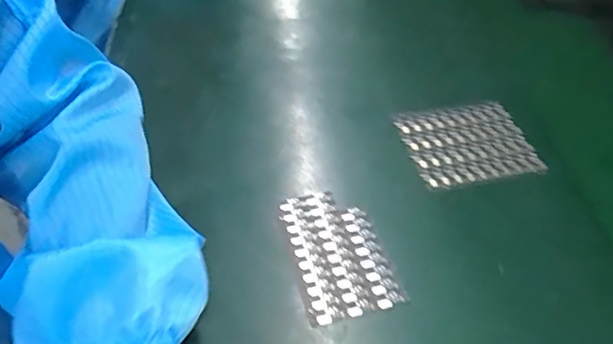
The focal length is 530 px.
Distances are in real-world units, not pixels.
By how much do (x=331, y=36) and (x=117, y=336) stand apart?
0.821m

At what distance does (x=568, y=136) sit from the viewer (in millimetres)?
733

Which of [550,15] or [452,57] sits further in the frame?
[452,57]

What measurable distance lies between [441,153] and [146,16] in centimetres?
43.5

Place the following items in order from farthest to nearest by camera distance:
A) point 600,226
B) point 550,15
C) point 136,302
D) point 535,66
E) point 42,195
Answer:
point 535,66
point 550,15
point 600,226
point 42,195
point 136,302

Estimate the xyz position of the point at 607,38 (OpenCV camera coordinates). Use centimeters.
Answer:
(33.8, -15.1, 59.5)

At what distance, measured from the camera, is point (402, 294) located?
33.6 cm

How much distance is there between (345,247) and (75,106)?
193 millimetres

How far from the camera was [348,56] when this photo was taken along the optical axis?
0.960m

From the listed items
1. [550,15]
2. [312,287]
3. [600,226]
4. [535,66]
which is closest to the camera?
[312,287]

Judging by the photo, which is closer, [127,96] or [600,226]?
[127,96]

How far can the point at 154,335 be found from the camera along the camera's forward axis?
0.270 meters

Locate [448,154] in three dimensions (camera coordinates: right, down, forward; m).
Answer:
(0.111, -0.013, 0.415)

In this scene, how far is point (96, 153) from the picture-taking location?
321mm

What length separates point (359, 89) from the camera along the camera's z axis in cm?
95.9

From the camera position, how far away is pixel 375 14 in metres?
0.903

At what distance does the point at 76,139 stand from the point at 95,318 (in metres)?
0.110

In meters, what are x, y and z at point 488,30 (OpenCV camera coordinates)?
(0.248, -0.194, 0.722)

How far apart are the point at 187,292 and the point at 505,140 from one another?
27.9cm

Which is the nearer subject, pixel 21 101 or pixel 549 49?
pixel 21 101

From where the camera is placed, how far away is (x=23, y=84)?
0.308 metres

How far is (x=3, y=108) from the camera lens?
0.996 ft

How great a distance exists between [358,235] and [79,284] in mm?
181
